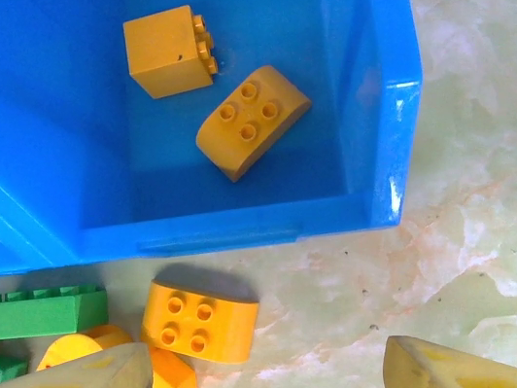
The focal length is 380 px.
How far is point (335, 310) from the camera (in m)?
0.205
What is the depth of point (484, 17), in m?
0.213
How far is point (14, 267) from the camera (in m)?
0.175
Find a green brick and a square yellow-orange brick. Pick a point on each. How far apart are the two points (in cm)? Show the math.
Green brick: at (66, 310), depth ~ 19.5 cm
Square yellow-orange brick: at (172, 62), depth ~ 19.9 cm
Offset across the image ~ 14.1 cm
Depth offset = 19.9 - 19.5 = 0.4 cm
Total distance = sqrt(offset across the image**2 + depth offset**2) = sqrt(14.1**2 + 0.4**2) = 14.1 cm
